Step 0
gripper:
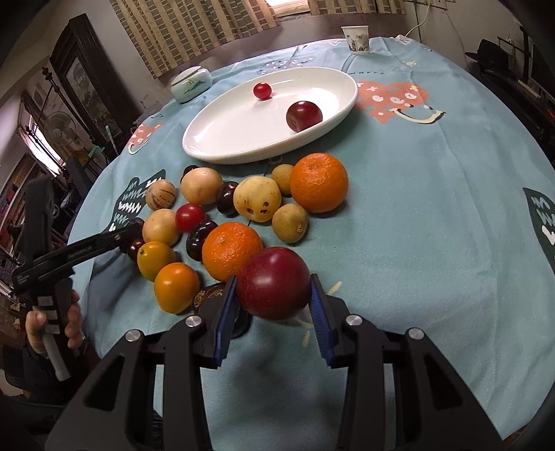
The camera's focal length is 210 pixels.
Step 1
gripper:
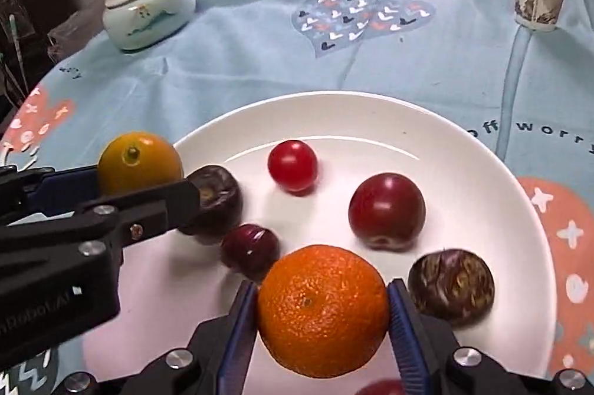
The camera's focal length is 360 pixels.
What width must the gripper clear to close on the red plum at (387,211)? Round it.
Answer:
4 cm
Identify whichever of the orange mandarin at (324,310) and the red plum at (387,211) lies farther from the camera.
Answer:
The red plum
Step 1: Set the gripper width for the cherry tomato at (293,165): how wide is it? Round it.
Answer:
3 cm
